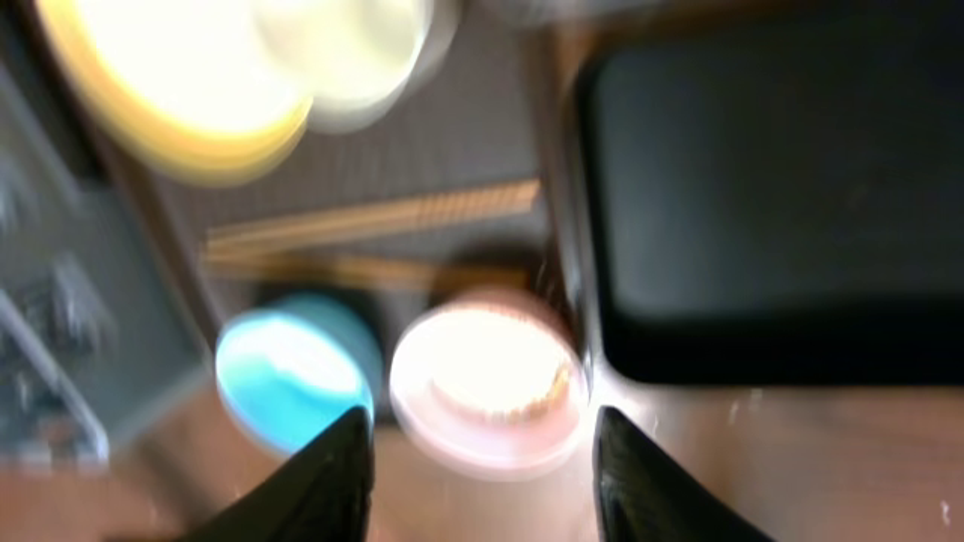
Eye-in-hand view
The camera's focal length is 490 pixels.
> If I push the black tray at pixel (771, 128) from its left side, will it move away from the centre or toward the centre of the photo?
Away from the centre.
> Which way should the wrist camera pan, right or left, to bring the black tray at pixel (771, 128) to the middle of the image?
Right.
